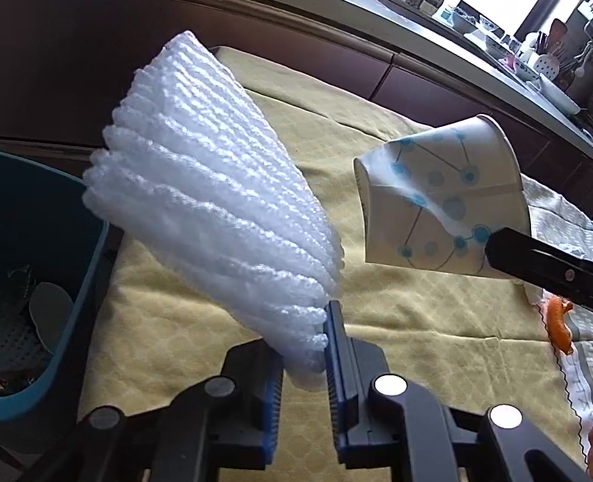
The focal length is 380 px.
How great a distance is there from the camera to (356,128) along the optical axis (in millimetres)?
381

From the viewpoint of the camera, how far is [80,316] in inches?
7.73

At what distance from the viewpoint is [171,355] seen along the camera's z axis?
6.28 inches

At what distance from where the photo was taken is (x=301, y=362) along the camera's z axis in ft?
0.319

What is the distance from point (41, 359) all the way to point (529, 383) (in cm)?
43.8

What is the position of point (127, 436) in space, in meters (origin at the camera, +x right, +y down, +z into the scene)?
(-0.035, 0.041, 0.065)

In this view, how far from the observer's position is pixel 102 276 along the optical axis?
0.230 m

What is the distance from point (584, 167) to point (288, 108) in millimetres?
1359

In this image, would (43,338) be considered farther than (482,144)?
Yes

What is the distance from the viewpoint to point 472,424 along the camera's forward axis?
2.79 inches

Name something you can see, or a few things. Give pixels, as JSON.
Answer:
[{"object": "white foam net sleeve", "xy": [211, 208]}]

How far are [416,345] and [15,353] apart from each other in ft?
1.173

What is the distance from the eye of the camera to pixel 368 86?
639mm

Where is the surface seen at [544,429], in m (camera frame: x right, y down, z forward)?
(0.194, 0.153, 0.223)

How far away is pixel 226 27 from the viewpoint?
0.488 metres

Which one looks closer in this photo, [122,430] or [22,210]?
[122,430]
